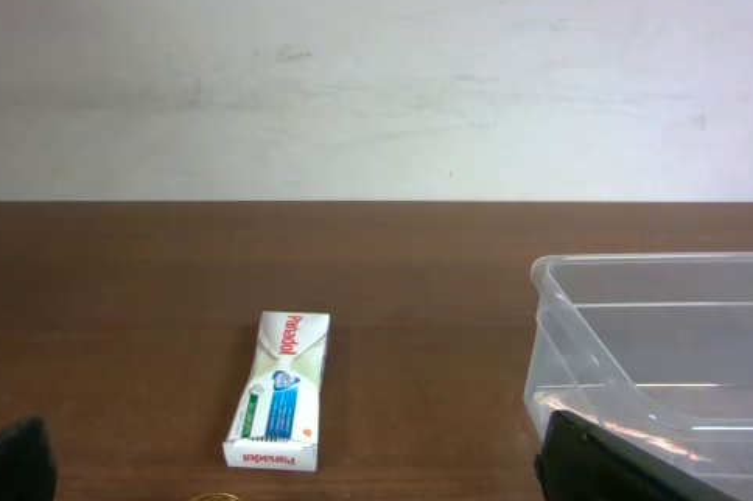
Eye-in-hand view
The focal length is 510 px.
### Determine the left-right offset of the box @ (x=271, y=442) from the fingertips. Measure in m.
Left by 0.016 m

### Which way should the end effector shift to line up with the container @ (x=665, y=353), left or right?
Right

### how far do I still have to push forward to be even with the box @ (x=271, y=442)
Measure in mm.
Roughly 132 mm

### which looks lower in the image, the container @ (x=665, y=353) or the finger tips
The finger tips

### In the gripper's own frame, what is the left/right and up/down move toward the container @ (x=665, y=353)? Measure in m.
Right by 0.234 m, down by 0.122 m

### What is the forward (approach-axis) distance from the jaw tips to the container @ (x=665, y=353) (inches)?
Roughly 7.6 in

